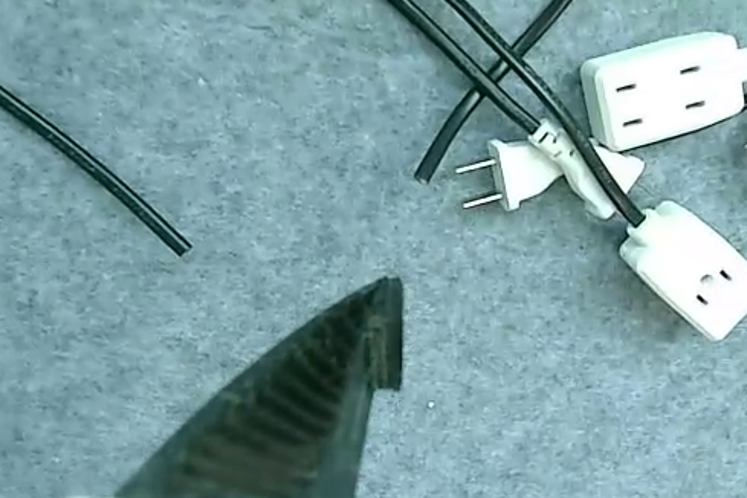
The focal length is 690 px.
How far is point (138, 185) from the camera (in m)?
0.23
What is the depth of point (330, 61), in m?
0.23
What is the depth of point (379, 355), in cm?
10.9
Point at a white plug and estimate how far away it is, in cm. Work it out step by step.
Location: (657, 90)
Edge pixels: (658, 42), (683, 134)
Size in pixels = √((683 − 658)² + (134 − 42)²) = 95 px
Real size ≈ 3.1 cm
Depth = focal length × real size / size in pixels = 690 × 3.1 / 95 = 22.5 cm
